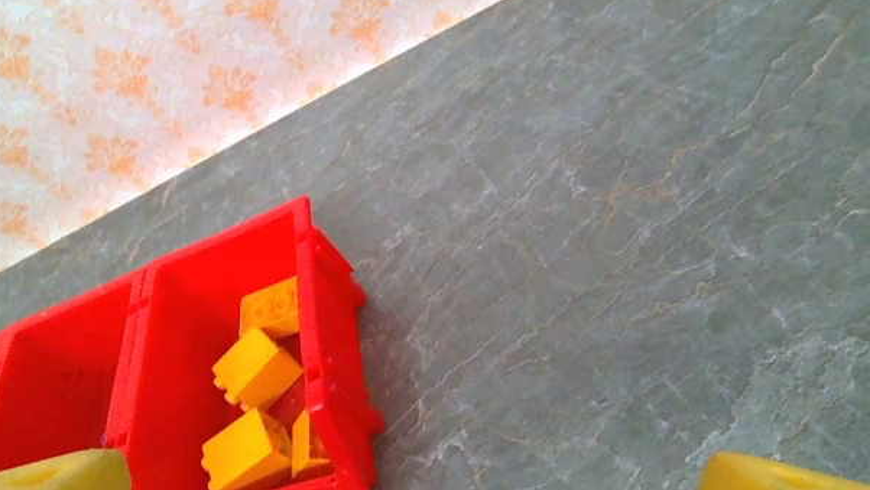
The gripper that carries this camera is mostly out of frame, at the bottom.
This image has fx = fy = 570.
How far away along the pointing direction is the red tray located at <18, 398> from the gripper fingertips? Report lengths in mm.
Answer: Approximately 227 mm.
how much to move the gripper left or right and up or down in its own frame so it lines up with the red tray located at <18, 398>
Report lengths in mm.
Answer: Left: 262 mm, down: 168 mm.
